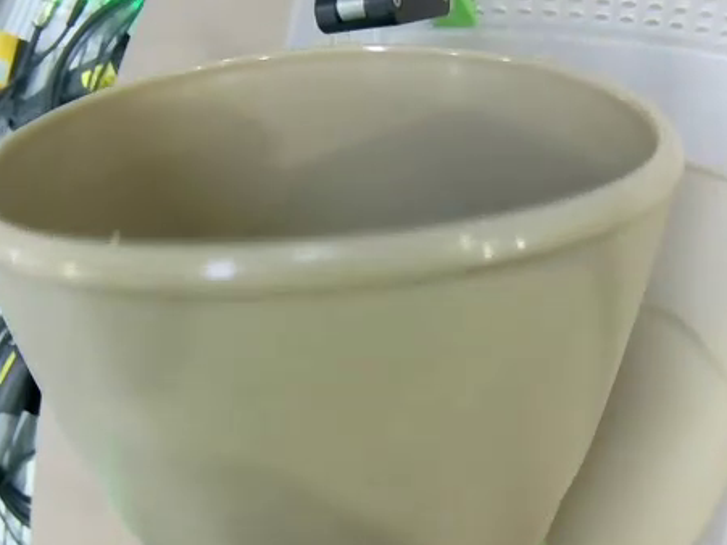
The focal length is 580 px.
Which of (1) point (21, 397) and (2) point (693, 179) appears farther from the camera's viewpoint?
(1) point (21, 397)

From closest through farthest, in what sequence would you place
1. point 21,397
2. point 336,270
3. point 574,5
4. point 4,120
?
1. point 336,270
2. point 574,5
3. point 21,397
4. point 4,120

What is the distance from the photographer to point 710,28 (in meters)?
0.22

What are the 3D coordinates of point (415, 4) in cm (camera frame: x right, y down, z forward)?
(1.7, -9.0, 18.0)

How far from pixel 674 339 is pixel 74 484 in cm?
33.2

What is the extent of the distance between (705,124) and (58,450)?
1.318ft

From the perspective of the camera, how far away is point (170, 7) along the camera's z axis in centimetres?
36.0

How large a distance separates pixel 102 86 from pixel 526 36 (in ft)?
1.46

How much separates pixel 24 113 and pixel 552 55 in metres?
0.56

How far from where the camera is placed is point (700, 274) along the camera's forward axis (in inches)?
5.33

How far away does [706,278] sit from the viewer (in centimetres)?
13.5

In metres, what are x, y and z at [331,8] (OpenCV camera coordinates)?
(-0.010, -0.084, 0.172)

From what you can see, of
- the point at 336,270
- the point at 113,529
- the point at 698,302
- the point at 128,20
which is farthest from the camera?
the point at 128,20

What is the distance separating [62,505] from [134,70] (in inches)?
11.32

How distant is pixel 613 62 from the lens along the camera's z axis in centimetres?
25.1

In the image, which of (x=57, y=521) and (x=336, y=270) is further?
(x=57, y=521)

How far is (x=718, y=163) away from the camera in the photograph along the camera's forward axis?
226mm

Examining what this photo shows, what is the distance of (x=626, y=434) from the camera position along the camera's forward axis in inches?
5.59

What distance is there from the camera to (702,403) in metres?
0.14

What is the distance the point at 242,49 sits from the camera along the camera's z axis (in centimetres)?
32.7

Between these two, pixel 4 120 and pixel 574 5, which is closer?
pixel 574 5

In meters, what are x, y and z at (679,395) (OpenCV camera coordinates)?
(0.084, 0.031, 0.136)

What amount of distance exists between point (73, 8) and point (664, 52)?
594 mm
